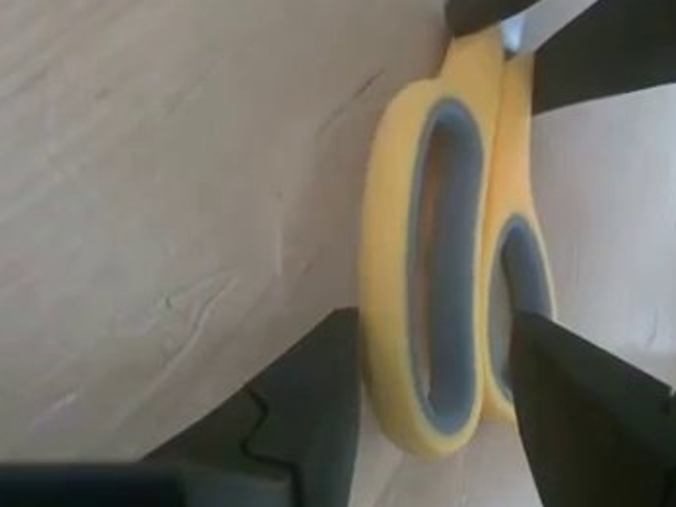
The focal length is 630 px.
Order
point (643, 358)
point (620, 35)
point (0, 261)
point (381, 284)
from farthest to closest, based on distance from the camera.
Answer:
point (643, 358) → point (620, 35) → point (381, 284) → point (0, 261)

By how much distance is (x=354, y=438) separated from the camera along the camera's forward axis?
99mm

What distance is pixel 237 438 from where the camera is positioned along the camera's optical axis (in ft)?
0.21

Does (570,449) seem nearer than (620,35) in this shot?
Yes

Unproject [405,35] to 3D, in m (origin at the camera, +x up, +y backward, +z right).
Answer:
(0.040, -0.114, 0.012)

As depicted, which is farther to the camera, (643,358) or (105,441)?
(643,358)

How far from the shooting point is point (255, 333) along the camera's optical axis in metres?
0.10

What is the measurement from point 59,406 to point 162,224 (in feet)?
0.09

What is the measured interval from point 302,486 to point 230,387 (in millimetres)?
31

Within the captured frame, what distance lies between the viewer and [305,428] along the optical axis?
0.07m

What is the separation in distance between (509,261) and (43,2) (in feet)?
0.31

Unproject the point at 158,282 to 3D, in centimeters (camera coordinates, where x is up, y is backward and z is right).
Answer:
(-0.4, -8.6, -2.4)

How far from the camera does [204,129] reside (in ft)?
0.29

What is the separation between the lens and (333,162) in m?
0.10

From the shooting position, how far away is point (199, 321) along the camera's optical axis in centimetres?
8.9

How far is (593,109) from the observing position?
17.0 centimetres

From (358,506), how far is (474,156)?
65mm

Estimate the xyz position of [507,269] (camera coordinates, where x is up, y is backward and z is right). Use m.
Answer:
(-0.003, -0.129, 0.036)

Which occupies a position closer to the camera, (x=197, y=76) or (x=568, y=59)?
(x=197, y=76)

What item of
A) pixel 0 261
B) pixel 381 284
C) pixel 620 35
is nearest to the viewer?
pixel 0 261

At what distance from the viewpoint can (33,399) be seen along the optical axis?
0.247 feet
